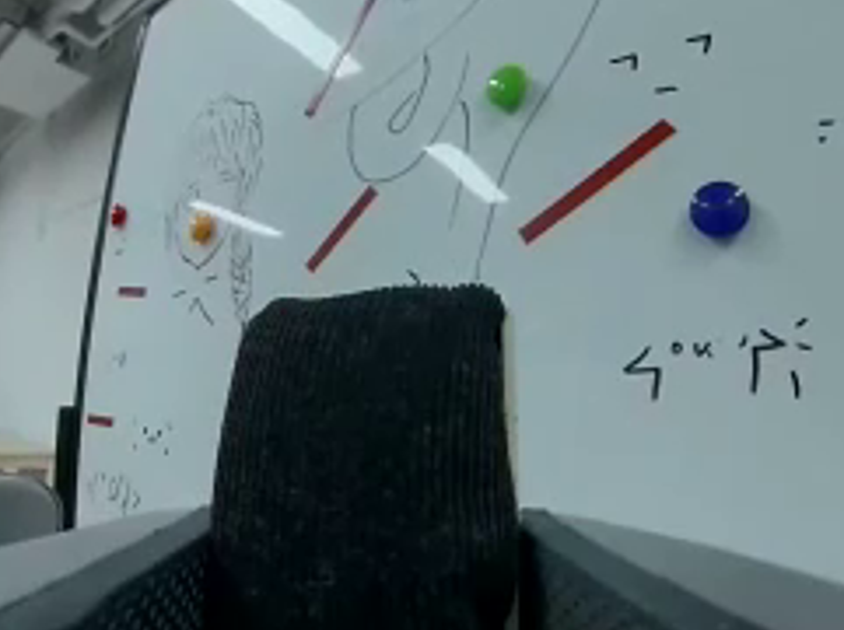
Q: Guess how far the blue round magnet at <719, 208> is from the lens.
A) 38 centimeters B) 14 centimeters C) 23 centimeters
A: C) 23 centimeters
